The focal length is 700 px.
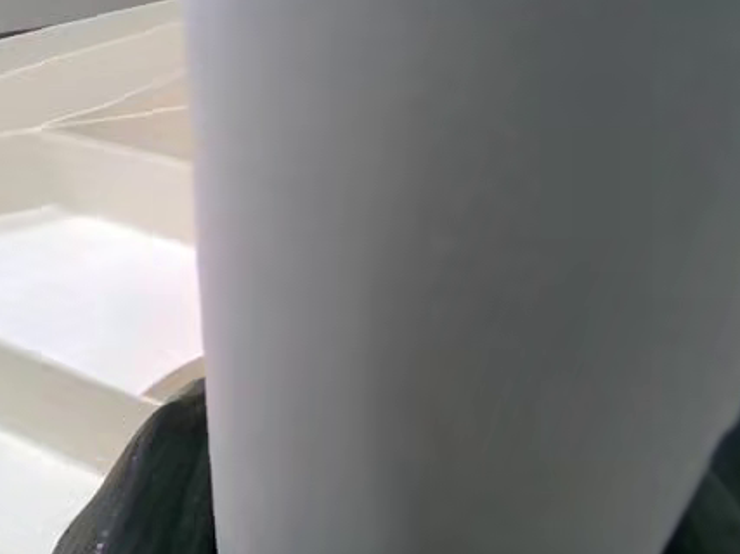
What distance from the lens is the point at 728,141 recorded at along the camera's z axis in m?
0.048

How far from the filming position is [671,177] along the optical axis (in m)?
0.049

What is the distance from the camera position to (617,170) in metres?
0.048

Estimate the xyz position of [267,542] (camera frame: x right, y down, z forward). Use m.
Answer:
(-0.008, 0.022, 0.056)

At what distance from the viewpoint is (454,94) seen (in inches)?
1.89

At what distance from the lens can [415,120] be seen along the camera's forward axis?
0.050 meters

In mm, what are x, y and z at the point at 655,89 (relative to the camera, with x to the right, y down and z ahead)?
(18, -12, 46)

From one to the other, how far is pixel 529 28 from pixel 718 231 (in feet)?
0.065

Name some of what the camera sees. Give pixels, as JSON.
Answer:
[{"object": "leg", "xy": [493, 286]}]

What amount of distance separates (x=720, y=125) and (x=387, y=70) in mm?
22

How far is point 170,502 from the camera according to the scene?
0.059m

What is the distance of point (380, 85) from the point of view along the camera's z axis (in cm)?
5.0

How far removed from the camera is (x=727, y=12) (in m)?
0.045
